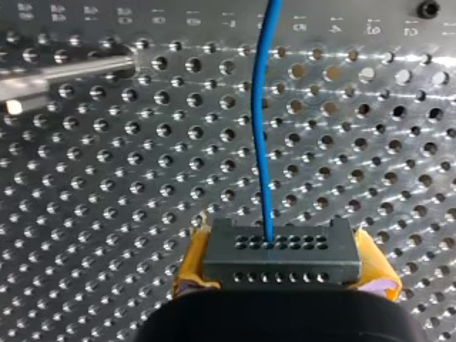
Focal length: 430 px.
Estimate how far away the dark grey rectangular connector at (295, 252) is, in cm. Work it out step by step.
True size ≈ 4.0 cm
Opposite edges: (205, 254), (356, 252)
Size in pixels = √((356 − 205)² + (254 − 252)²) = 151 px
Distance from the camera = focal length × true size ÷ size in pixels = 430 × 4.0 ÷ 151 = 11.4 cm
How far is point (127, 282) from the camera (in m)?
0.308
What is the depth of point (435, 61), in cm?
23.6
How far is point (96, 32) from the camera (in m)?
0.250
